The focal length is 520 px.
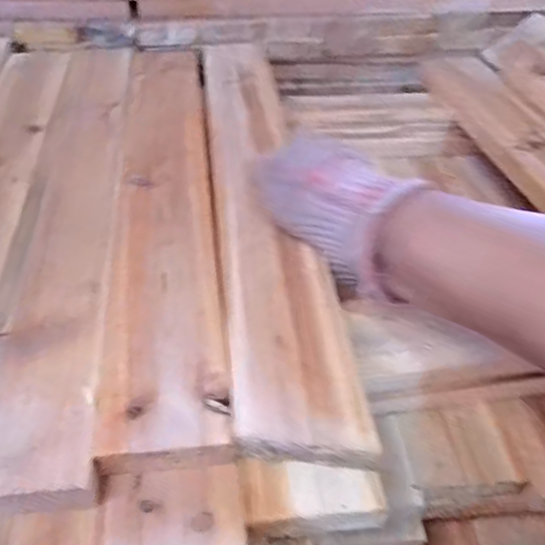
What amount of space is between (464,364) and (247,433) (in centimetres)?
14.4

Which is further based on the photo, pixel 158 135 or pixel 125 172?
pixel 158 135

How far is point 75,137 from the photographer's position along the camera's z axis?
42.0 centimetres

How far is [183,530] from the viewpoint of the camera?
195 mm

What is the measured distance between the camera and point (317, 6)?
1.912 ft

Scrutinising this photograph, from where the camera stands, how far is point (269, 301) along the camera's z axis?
10.99 inches

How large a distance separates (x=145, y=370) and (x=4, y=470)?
0.244ft

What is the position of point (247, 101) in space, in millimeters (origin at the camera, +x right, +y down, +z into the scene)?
(-24, -140, 471)

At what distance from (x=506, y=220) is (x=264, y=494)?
154mm

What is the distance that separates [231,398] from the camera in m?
0.23

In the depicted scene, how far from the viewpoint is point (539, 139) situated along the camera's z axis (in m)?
0.47

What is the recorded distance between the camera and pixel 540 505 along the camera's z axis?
272 millimetres

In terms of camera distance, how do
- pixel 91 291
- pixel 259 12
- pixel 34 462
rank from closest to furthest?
pixel 34 462
pixel 91 291
pixel 259 12

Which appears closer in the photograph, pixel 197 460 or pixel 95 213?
pixel 197 460

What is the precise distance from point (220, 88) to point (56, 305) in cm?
29.8

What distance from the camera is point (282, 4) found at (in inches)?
22.84

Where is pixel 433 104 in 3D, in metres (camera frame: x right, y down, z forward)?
(0.156, -0.158, 0.559)

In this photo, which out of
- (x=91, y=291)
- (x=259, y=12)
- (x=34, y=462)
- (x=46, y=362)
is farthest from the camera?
(x=259, y=12)

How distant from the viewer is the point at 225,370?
241 mm

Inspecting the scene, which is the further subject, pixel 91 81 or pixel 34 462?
pixel 91 81

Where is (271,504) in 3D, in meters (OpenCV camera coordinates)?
(-0.001, 0.099, 0.206)

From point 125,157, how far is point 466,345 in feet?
0.89

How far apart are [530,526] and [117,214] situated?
0.33 m
